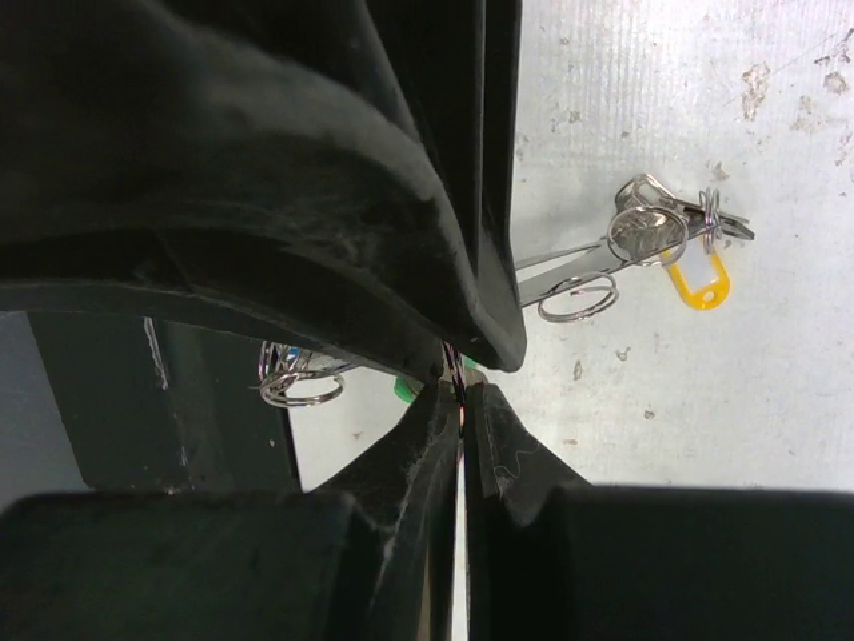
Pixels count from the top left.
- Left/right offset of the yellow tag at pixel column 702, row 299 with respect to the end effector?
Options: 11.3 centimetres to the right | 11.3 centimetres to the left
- 11.3 centimetres to the right
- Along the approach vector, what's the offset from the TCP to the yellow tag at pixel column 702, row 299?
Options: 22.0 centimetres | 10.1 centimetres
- 10.1 centimetres
